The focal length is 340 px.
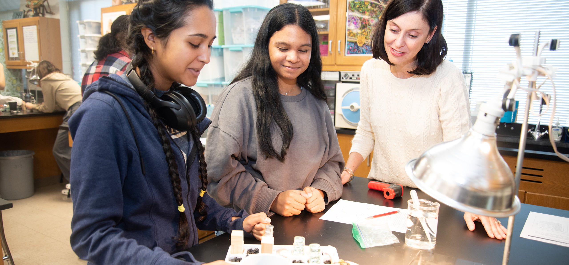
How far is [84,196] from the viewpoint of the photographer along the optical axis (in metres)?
0.67

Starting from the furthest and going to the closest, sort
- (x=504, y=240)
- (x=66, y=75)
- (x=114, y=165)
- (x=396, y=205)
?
(x=66, y=75)
(x=396, y=205)
(x=504, y=240)
(x=114, y=165)

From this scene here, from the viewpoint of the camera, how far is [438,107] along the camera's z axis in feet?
4.76

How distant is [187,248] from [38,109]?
3891mm

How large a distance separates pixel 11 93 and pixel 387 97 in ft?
18.2

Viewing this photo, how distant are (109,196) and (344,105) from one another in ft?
7.66

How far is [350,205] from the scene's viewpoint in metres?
1.23

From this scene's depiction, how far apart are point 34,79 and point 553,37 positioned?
5426 millimetres

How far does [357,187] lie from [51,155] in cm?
423

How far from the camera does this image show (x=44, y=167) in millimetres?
4168

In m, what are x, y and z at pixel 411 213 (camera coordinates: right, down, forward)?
(0.35, 0.23, 0.96)

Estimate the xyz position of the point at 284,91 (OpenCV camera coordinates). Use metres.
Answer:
(0.00, -0.16, 1.35)

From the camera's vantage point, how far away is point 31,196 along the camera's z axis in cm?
373

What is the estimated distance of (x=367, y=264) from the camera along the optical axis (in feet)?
2.75

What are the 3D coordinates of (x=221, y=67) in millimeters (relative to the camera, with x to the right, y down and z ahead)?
(-578, -595, 3160)

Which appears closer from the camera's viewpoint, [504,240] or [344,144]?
[504,240]

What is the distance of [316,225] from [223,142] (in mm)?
401

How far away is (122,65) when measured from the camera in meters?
2.60

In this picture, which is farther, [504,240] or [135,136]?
[504,240]

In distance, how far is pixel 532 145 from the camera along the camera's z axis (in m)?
2.37

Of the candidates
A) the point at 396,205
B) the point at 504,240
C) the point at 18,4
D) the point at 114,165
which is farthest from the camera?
the point at 18,4

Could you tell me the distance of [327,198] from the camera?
4.09ft
